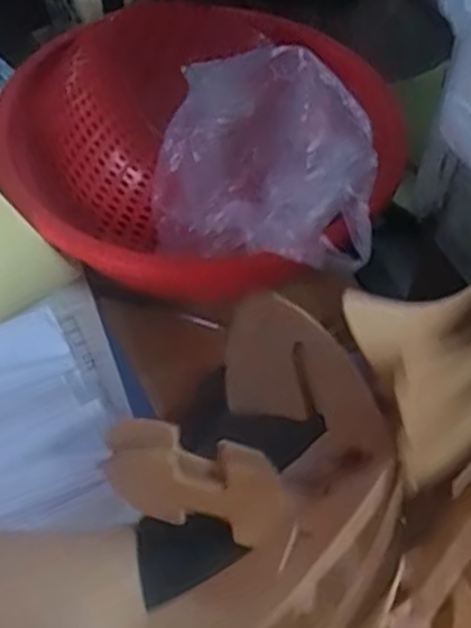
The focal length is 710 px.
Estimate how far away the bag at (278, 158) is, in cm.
60.3
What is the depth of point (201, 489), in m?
0.279
